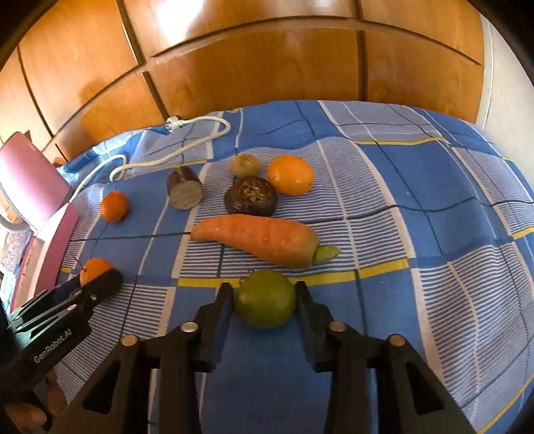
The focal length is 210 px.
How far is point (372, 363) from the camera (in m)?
0.060
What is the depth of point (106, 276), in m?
0.126
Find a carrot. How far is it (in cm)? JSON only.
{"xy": [257, 243], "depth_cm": 12.3}
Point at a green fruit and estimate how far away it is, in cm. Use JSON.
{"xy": [265, 297], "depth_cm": 9.6}
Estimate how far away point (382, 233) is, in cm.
12.9
